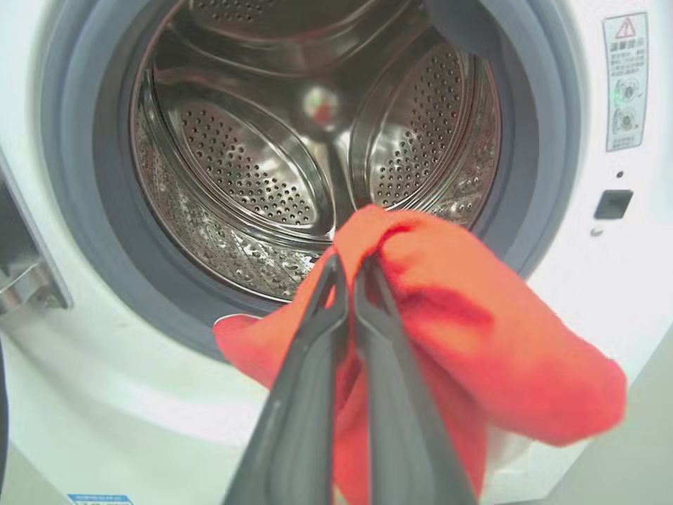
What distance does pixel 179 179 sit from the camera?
1.933ft

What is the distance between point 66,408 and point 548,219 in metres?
0.42

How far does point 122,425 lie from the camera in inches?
12.65

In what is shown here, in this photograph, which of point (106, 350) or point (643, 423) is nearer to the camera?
point (106, 350)

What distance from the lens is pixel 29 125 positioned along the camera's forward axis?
0.20 metres

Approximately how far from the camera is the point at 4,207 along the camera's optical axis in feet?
0.72

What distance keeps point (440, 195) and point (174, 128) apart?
0.47 meters

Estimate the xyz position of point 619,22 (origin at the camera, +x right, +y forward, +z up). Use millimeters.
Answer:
(156, 171, 127)

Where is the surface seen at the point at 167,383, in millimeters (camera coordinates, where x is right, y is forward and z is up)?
(-151, 321, -118)

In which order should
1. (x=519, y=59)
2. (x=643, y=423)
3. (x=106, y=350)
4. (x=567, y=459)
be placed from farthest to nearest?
(x=643, y=423) > (x=567, y=459) > (x=106, y=350) > (x=519, y=59)

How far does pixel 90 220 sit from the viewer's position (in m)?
0.23

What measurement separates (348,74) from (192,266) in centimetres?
37.5

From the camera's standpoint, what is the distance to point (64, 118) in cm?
19.7

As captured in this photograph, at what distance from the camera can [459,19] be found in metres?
0.21

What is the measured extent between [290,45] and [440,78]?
243mm

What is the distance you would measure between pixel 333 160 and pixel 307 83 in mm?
131

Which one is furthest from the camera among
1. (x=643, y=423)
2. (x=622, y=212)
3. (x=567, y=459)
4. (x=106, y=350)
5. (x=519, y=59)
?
(x=643, y=423)

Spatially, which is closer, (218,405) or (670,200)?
(670,200)

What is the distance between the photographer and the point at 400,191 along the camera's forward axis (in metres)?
0.65

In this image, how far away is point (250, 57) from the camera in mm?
507

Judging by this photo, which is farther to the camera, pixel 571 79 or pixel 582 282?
pixel 582 282

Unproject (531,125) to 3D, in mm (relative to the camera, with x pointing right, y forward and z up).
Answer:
(127, 214, 82)

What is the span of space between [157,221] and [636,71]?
375mm
